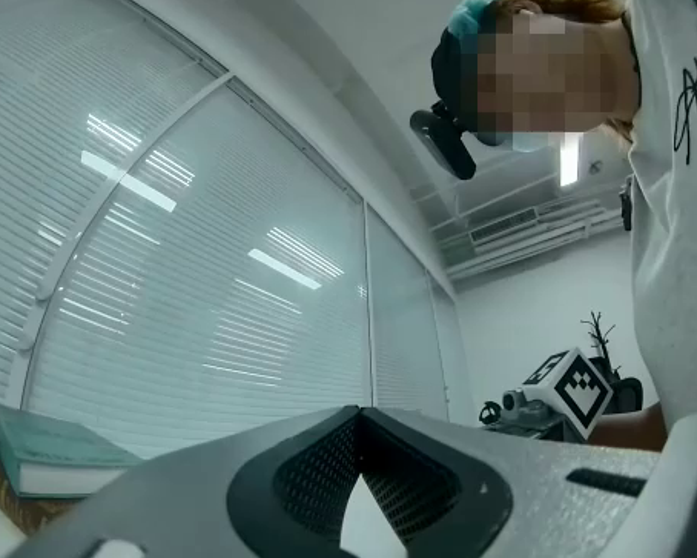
> Tell me the distance between the spot at pixel (544, 423) and the spot at pixel (433, 225). Use feet. Answer in a sentence.
The 3D distance between the spot at pixel (544, 423) and the spot at pixel (433, 225) comes to 10.7 ft.
> Tell me the distance between the spot at pixel (340, 206) and the spot at pixel (550, 328). Use feet. Answer in a sentence.
The 3D distance between the spot at pixel (340, 206) and the spot at pixel (550, 328) comes to 9.4 ft.
> Tell me the distance between the spot at pixel (510, 306) and the spot at pixel (444, 351). Use feet. Answer in a sentence.
The 3D distance between the spot at pixel (510, 306) and the spot at pixel (444, 351) comes to 5.0 ft.
> Distance of the spot at pixel (433, 225) from the lens? Use feet. Answer in a sentence.
The z-distance from the camera to the spot at pixel (433, 225) is 10.2 ft.
